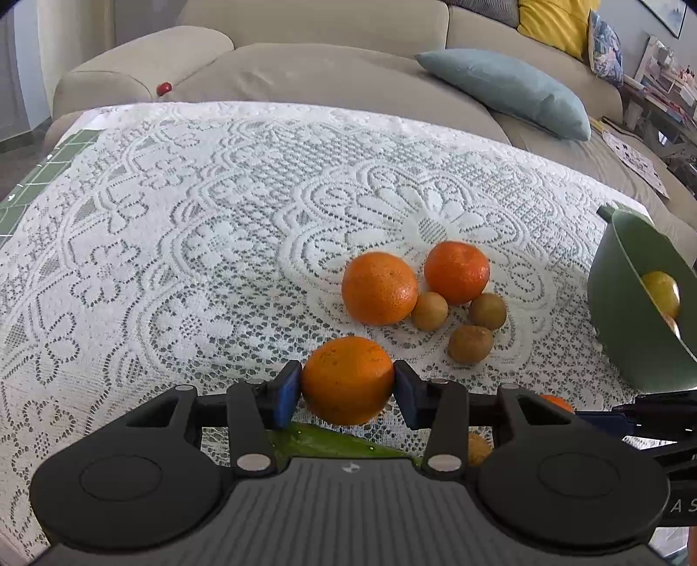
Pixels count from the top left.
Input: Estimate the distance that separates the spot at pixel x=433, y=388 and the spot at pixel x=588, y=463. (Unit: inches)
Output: 2.6 in.
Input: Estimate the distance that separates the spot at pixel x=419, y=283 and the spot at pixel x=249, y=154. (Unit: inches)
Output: 9.0 in.
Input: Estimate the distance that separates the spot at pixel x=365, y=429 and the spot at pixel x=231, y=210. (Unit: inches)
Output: 7.9 in.
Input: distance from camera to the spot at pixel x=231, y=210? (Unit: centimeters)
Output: 25.5 cm.
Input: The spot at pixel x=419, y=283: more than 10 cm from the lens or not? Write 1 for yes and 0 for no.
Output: 1
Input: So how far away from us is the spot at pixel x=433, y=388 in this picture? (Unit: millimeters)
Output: 109 mm.
